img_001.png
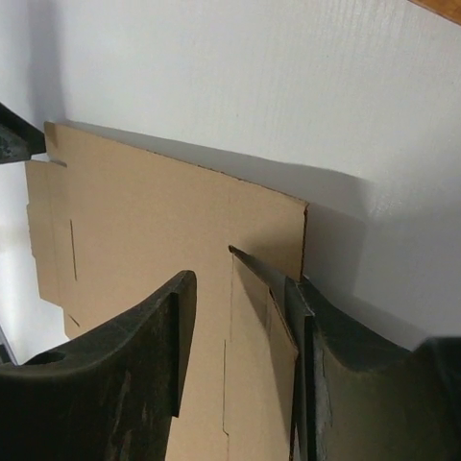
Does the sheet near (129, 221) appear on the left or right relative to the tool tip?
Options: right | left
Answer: left
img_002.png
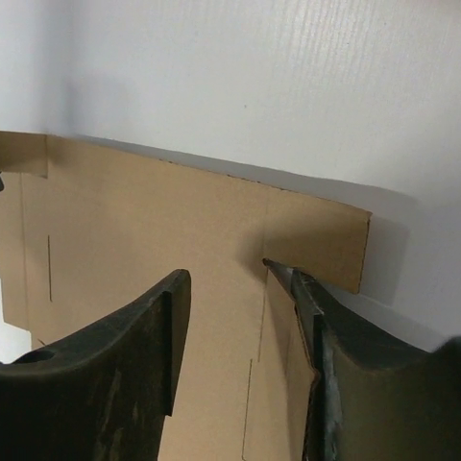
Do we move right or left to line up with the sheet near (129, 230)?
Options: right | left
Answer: left
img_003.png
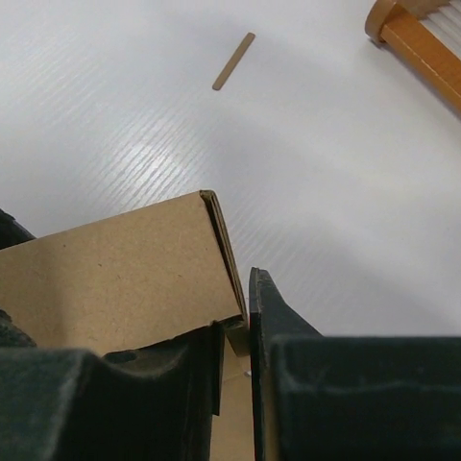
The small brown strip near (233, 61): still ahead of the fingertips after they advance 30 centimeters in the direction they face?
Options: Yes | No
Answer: No
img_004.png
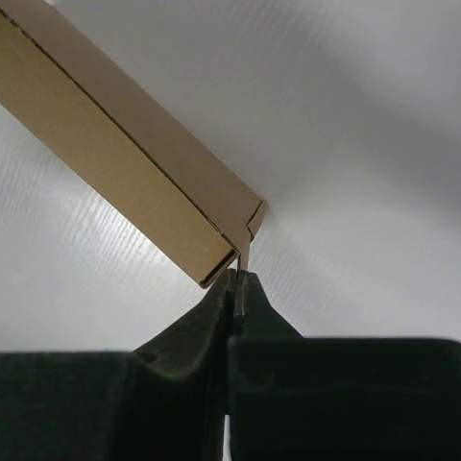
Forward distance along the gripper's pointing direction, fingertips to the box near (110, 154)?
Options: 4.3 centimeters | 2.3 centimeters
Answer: 4.3 centimeters
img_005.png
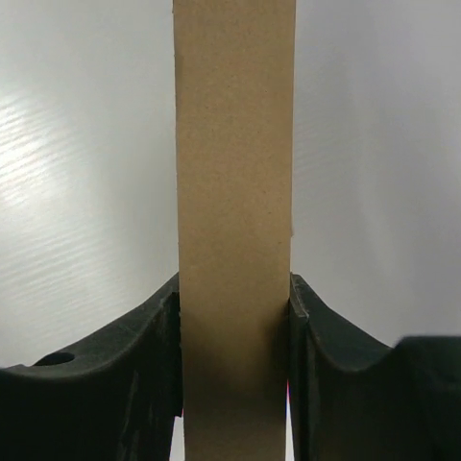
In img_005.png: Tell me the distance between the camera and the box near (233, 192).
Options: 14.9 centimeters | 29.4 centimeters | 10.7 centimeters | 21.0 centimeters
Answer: 10.7 centimeters
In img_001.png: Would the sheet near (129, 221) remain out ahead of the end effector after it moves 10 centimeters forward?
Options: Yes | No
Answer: No
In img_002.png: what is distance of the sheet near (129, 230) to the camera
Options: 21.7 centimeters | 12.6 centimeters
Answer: 21.7 centimeters
